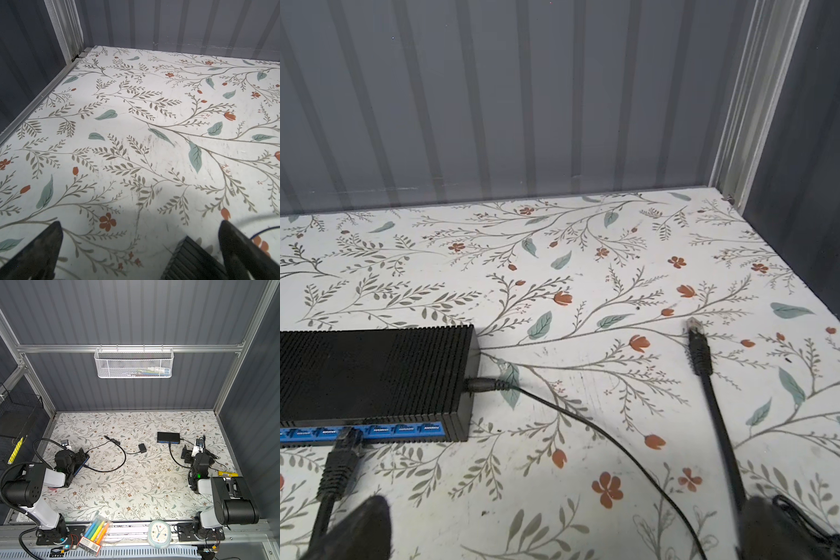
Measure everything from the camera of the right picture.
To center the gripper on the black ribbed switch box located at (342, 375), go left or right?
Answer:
left
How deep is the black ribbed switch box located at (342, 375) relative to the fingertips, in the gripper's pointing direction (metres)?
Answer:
about 0.121 m
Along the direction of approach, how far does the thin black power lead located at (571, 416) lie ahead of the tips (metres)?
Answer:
about 0.114 m
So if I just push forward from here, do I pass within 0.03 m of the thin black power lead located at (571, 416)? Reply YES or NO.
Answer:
NO
